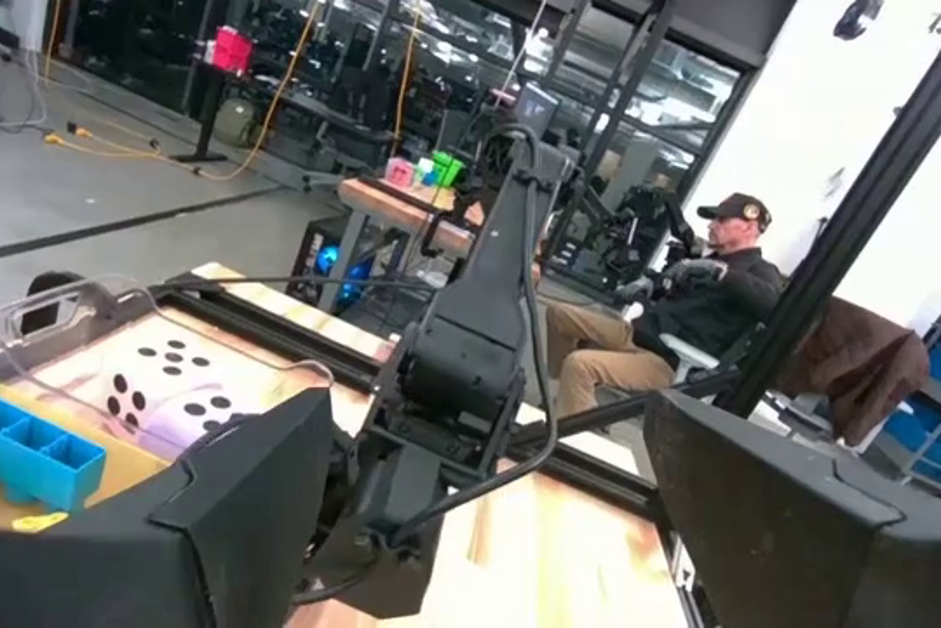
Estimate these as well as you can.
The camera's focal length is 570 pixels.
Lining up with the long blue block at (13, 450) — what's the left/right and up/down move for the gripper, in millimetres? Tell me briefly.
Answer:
Go 316 mm to the left and 166 mm down.
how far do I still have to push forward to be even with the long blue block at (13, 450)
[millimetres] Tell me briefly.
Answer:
Close to 242 mm.
